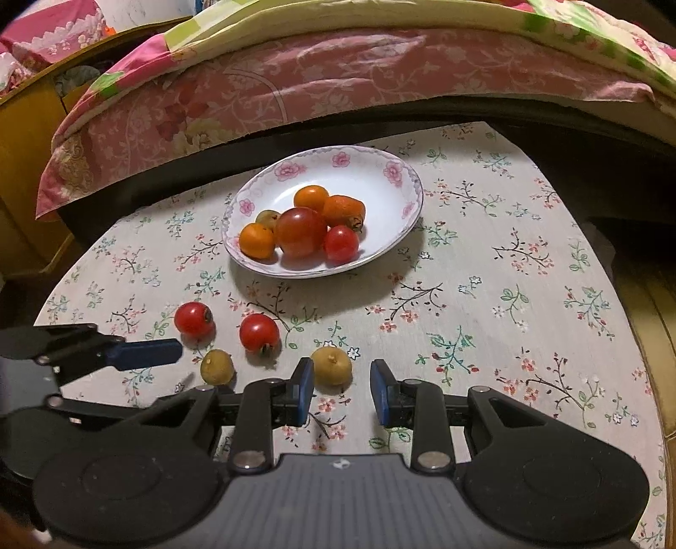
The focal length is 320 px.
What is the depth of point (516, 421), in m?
0.072
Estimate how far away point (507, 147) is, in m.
0.310
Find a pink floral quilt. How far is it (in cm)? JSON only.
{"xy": [231, 96], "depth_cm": 30.2}
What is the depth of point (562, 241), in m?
0.232
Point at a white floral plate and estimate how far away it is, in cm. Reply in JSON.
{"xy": [372, 176], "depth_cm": 30.3}
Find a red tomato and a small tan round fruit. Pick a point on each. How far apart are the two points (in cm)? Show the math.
Red tomato: at (341, 243), depth: about 23.5 cm
Small tan round fruit: at (332, 362), depth: about 19.1 cm
Difference in the image plane: about 8.1 cm
Depth difference = 23.5 - 19.1 = 4.4 cm
Straight-line distance = sqrt(difference in the image plane^2 + depth difference^2) = sqrt(8.1^2 + 4.4^2) = 9.2 cm
